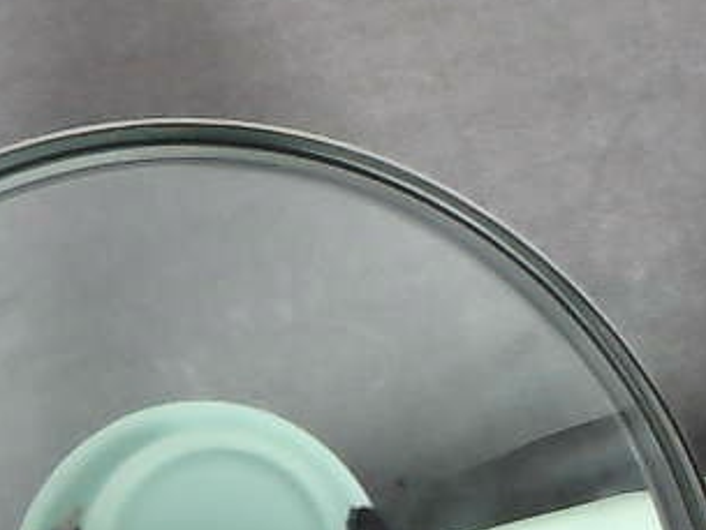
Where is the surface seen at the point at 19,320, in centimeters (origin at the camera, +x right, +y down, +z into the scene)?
(-5.4, 0.9, 16.7)

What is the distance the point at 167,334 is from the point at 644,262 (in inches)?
11.52

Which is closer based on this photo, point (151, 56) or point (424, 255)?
point (424, 255)

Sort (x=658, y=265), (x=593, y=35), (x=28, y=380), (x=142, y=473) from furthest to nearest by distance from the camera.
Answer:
(x=593, y=35) > (x=658, y=265) > (x=28, y=380) > (x=142, y=473)

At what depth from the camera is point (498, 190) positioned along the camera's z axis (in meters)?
0.44

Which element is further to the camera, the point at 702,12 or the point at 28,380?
the point at 702,12

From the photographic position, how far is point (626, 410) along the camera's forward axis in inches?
6.73

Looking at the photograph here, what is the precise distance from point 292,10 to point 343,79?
0.133ft

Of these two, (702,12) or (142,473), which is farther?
(702,12)

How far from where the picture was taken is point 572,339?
0.17 metres

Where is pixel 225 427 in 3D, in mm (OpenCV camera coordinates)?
(-14, 18, 114)

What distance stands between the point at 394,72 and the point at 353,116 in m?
0.03

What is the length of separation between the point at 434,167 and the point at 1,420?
29.2 centimetres

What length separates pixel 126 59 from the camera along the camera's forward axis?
1.449 feet

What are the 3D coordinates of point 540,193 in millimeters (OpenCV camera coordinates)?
(75, -29, 440)

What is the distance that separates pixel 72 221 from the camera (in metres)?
0.17

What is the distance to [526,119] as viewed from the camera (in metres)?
0.45

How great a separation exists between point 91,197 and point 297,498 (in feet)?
0.25

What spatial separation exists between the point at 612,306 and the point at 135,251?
0.941ft

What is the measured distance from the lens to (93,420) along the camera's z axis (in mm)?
179

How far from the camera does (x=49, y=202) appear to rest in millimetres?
163

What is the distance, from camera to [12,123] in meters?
0.42

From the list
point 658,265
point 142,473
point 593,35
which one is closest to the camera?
point 142,473
